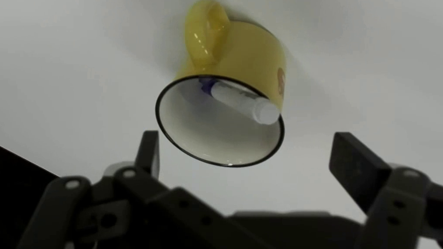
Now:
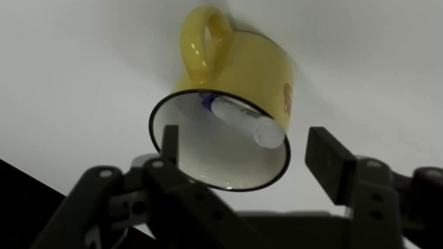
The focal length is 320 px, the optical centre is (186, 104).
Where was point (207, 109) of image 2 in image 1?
[207, 93]
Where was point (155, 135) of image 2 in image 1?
[161, 118]
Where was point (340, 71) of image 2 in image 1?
[328, 57]
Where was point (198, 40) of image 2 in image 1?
[200, 31]
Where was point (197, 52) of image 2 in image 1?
[200, 41]
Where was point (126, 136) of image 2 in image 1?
[128, 122]
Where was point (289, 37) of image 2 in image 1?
[281, 26]
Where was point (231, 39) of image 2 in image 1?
[229, 28]
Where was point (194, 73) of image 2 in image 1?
[197, 60]
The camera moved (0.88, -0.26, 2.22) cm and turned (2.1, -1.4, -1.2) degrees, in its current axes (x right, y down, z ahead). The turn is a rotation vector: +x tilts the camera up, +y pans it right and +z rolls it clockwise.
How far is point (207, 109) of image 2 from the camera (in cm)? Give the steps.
In image 1: (207, 93)
Lens distortion: small
Corrected for the turn = (207, 93) rotated by (-2.1, 1.4, 1.2) degrees = (215, 105)
Shift in x = 215 − 207 = 8 px, too small to triangulate
Depth ≈ 28.1 cm
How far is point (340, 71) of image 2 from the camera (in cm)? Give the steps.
In image 1: (328, 57)
Lens distortion: small
Corrected for the turn = (328, 57) rotated by (-2.1, 1.4, 1.2) degrees = (338, 72)
Shift in x = 338 − 340 = -2 px, too small to triangulate
Depth ≈ 24.3 cm
